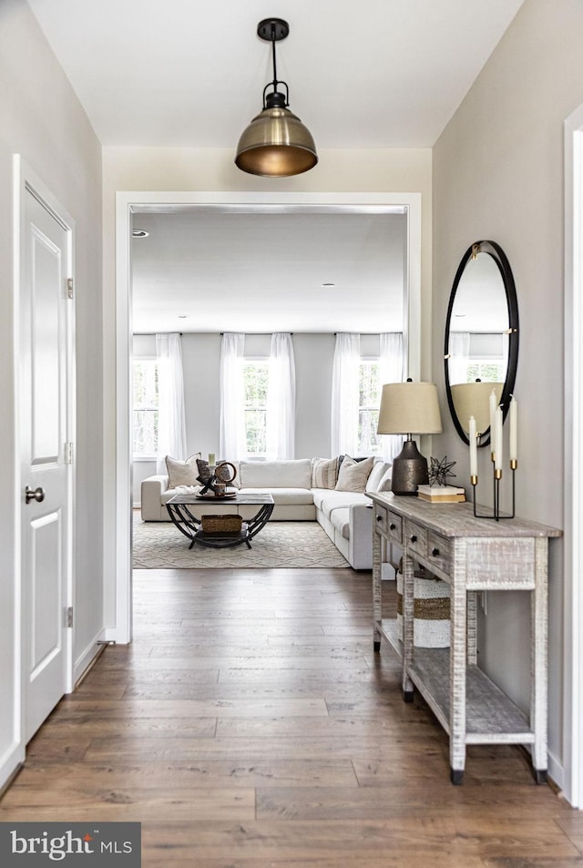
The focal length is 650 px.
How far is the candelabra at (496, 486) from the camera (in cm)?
229.5
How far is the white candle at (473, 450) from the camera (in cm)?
237.5
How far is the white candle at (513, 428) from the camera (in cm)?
226.4
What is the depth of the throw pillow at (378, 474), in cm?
707.6
